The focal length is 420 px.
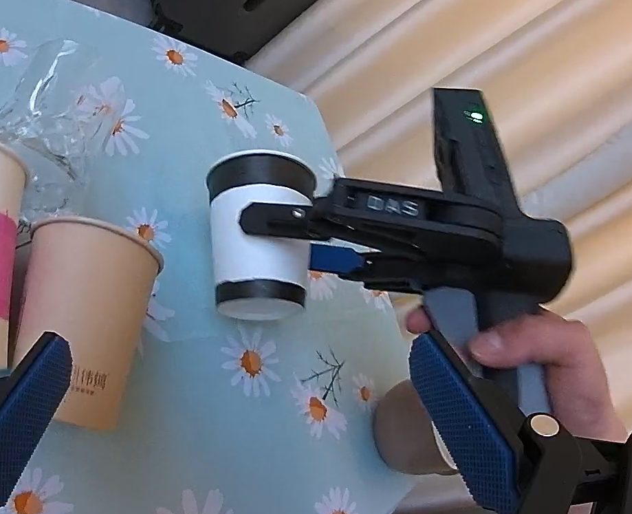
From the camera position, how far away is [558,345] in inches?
7.14

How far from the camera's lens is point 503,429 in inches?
3.04

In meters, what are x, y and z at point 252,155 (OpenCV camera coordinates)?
(-0.038, -0.062, 0.253)

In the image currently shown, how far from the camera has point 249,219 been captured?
0.771 ft

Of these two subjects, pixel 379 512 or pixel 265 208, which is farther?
pixel 379 512

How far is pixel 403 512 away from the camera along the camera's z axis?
34.87 inches

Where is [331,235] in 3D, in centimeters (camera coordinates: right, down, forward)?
(0.8, -1.1, 21.4)

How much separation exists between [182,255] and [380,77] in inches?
35.78

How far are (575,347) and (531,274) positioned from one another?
4.6cm

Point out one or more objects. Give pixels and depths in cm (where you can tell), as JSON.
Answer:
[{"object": "daisy tablecloth", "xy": [173, 481], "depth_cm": 21.1}, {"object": "clear glass", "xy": [56, 116]}, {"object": "tan cup", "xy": [407, 436], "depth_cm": 34.0}]

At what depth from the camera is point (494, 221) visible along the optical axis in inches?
7.13

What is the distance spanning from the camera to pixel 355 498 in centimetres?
32.3

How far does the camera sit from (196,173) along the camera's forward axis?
0.327 metres

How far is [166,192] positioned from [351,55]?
3.066ft

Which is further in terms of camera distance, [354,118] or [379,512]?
[354,118]

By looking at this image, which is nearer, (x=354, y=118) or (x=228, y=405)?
(x=228, y=405)

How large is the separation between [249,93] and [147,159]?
0.641ft

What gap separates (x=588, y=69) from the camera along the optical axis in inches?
28.24
